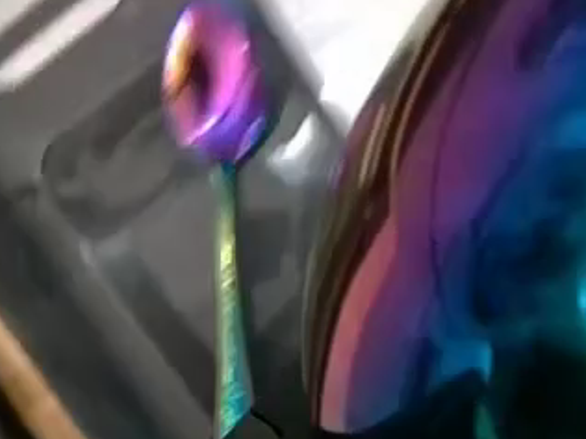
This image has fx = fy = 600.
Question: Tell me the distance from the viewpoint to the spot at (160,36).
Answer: 29.7 cm

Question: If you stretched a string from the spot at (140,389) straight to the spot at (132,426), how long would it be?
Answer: 1.7 cm

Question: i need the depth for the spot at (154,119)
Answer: 29.3 cm

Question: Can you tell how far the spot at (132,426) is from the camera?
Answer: 27.6 cm

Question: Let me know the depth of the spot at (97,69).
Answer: 29.8 cm

